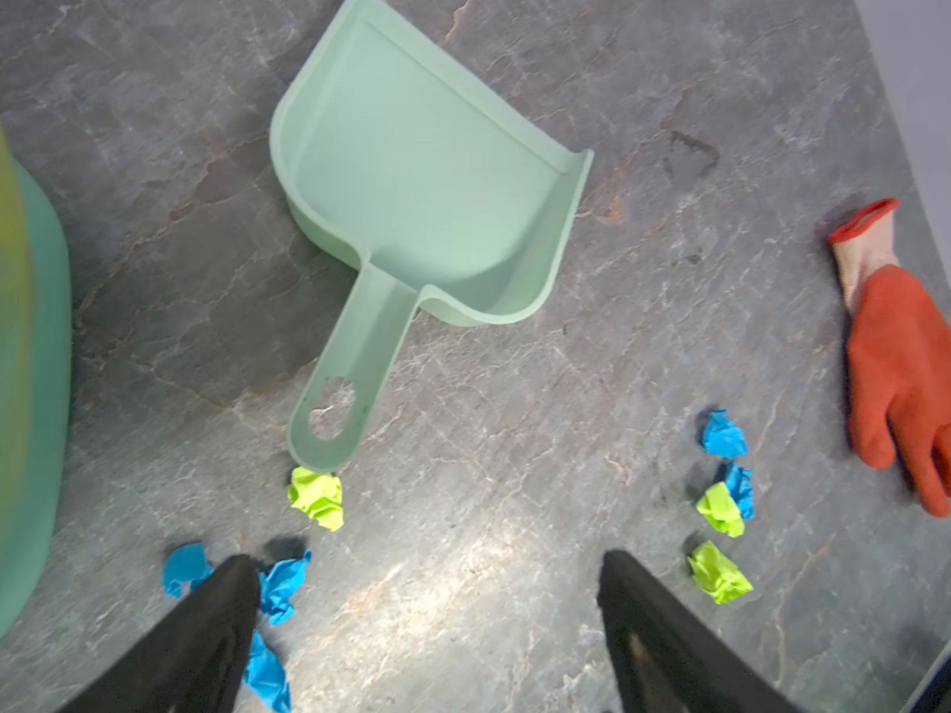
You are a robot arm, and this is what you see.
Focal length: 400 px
Question: If the gripper were lined up over the orange glove at pixel (883, 387) but meant to reach the dustpan at pixel (431, 189), which way should it shift in the image, right or left?
[A] right [B] left
Answer: B

Question: If the photo were flipped upside down, which of the orange glove at pixel (883, 387) or the dustpan at pixel (431, 189) would end up nearer the top edge?
[A] the orange glove [B] the dustpan
Answer: A

Question: If the dustpan at pixel (431, 189) and the orange glove at pixel (883, 387) swapped places, which way would the dustpan at pixel (431, 189) have to move across the image, right or left?
[A] right [B] left
Answer: A

